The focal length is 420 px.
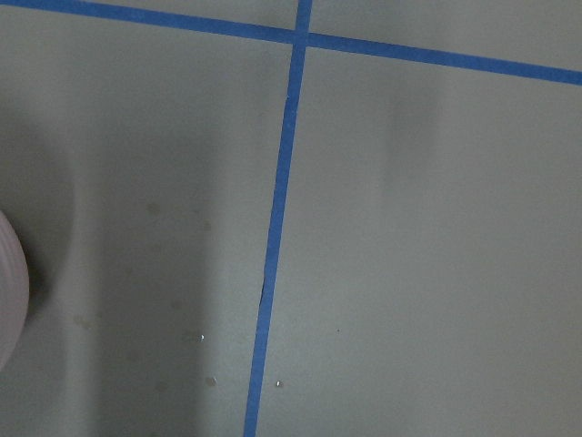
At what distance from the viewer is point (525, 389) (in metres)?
0.345

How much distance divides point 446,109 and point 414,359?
199 mm

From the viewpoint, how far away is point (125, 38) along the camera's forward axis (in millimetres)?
310

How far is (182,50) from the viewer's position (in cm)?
31.2

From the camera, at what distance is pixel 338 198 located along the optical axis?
32.6 centimetres

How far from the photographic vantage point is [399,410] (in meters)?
0.343

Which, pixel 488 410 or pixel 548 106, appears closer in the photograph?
pixel 548 106

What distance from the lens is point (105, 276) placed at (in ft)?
1.070

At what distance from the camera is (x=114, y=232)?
0.323 meters

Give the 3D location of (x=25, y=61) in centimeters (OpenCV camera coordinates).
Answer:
(-19.7, -11.5, 30.9)

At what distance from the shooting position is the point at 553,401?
13.66 inches

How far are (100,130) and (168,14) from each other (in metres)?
0.100

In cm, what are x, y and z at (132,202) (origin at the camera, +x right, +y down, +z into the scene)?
(-12.2, -1.1, 32.2)

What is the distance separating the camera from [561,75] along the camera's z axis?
322 mm

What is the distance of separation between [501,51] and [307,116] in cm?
15.5

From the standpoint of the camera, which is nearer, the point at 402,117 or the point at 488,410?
the point at 402,117

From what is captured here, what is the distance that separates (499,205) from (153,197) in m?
0.269

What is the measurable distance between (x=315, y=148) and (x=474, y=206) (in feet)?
0.435

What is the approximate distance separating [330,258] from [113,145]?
7.35 inches

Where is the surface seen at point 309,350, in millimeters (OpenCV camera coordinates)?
(14, 107, 336)
